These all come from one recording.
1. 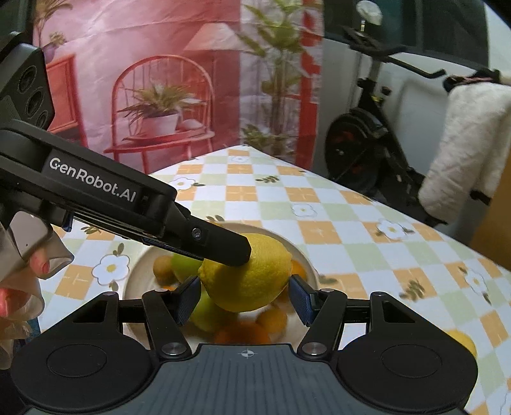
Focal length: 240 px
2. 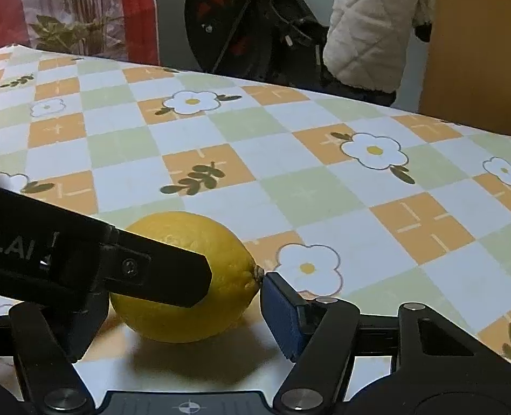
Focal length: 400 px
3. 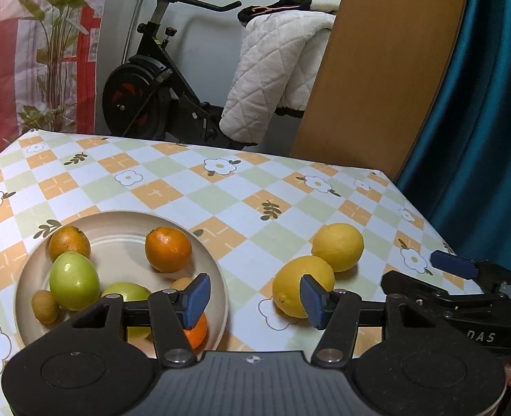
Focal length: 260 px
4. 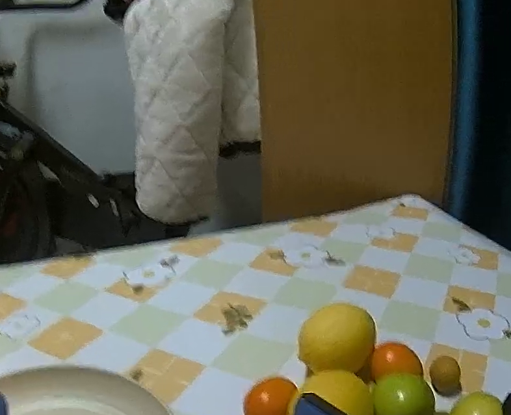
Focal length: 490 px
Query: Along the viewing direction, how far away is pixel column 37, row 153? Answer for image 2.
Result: 30.6cm
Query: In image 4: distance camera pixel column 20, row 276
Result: 52.7cm
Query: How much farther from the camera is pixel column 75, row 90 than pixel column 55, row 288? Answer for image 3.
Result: 61.4cm
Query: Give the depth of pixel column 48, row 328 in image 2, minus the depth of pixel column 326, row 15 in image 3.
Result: -57.6cm
